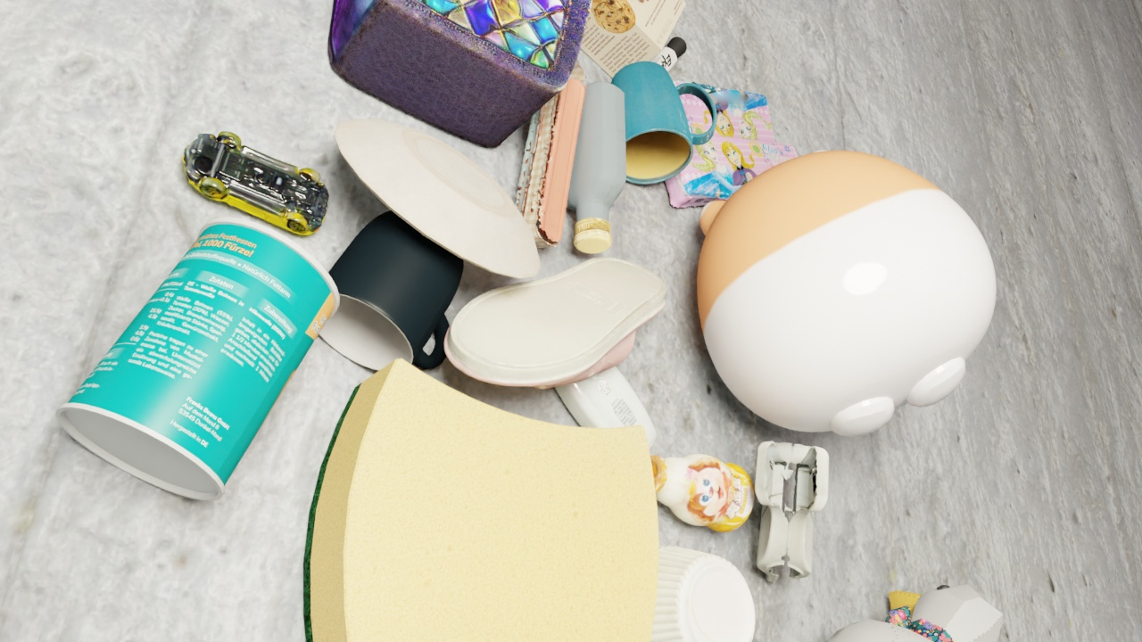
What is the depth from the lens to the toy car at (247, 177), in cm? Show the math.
Opposite edges: (184, 151), (327, 210)
Actual size across the view ≈ 11.2 cm
Size in the image = sqrt((327 - 184)^2 + (210 - 151)^2) = 155 px
Focal length ≈ 820 px
Depth = focal length * actual size / size in the image = 820 * 11.2 / 155 = 59.3 cm
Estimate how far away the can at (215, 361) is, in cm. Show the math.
Opposite edges: (299, 250), (125, 472)
Actual size across the view ≈ 17.4 cm
Size in the image = sqrt((299 - 125)^2 + (472 - 250)^2) = 282 px
Depth = focal length * actual size / size in the image = 820 * 17.4 / 282 = 50.6 cm
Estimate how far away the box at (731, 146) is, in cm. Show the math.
Opposite edges: (764, 96), (673, 206)
Actual size across the view ≈ 16.7 cm
Size in the image = sqrt((764 - 673)^2 + (206 - 96)^2) = 143 px
Depth = focal length * actual size / size in the image = 820 * 16.7 / 143 = 95.8 cm
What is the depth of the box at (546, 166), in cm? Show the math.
Opposite edges: (576, 64), (546, 247)
Actual size across the view ≈ 17.0 cm
Size in the image = sqrt((576 - 546)^2 + (247 - 64)^2) = 185 px
Depth = focal length * actual size / size in the image = 820 * 17.0 / 185 = 75.4 cm
